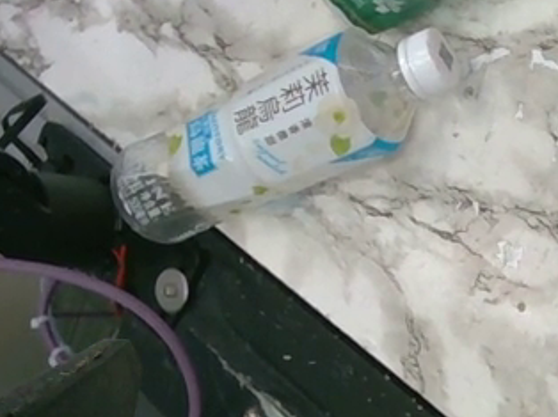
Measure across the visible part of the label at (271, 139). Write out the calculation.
Real size: about 5.6 cm
Opposite edges: (245, 91), (299, 189)
Size in the image = sqrt((299 - 245)^2 + (189 - 91)^2) = 112 px
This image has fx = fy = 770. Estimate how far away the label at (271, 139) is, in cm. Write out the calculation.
Depth = focal length * real size / size in the image = 770 * 5.6 / 112 = 38.5 cm
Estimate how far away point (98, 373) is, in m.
0.130
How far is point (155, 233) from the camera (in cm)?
44.2
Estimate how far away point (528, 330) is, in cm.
36.7
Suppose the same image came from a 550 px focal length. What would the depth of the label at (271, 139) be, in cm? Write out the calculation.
Depth = focal length * real size / size in the image = 550 * 5.6 / 112 = 27.5 cm
